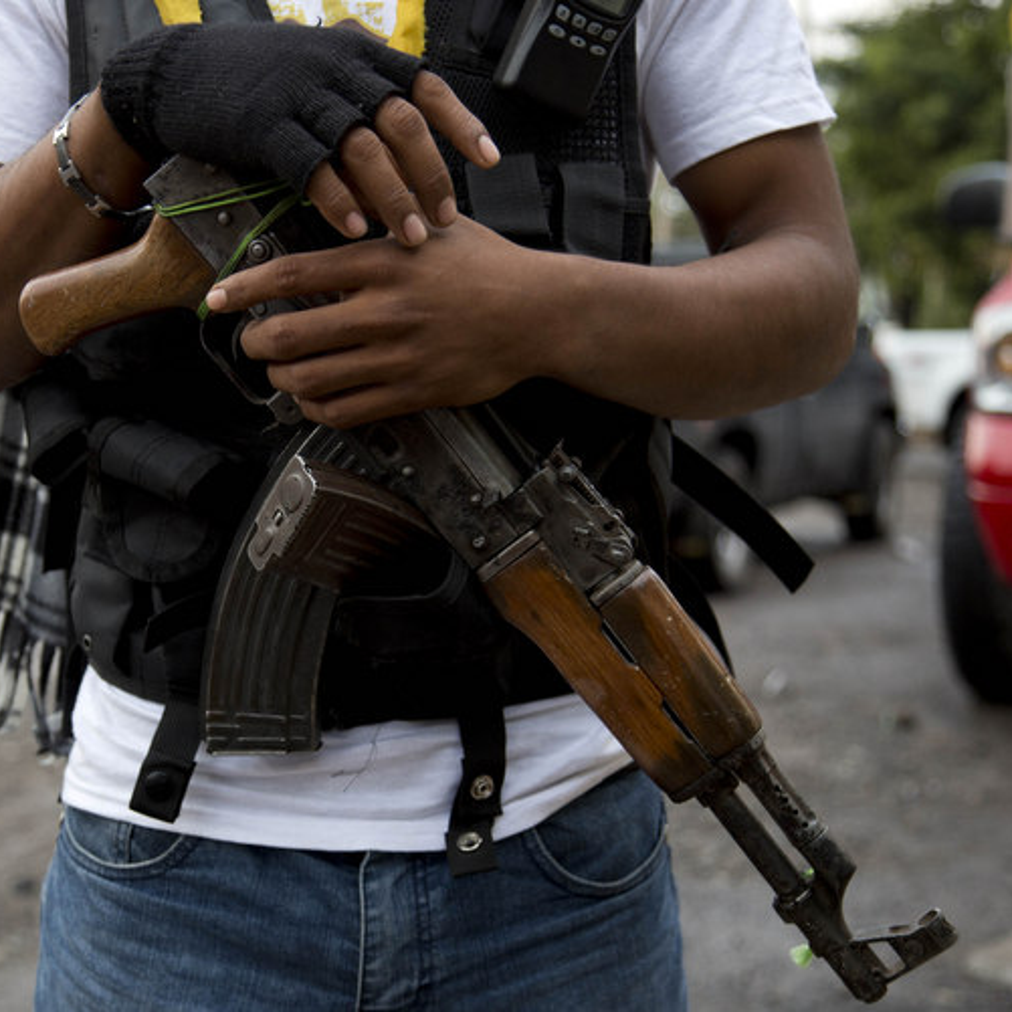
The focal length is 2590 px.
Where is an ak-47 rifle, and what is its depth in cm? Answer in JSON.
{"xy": [514, 562], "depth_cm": 147.9}
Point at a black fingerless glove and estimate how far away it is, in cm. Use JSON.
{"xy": [249, 93], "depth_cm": 137.7}
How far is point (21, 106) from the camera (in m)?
1.566
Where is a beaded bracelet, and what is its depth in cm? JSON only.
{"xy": [79, 182], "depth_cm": 146.3}
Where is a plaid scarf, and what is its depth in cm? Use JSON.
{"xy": [5, 590], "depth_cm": 183.5}
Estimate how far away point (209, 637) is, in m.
1.527
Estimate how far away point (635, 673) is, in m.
1.482
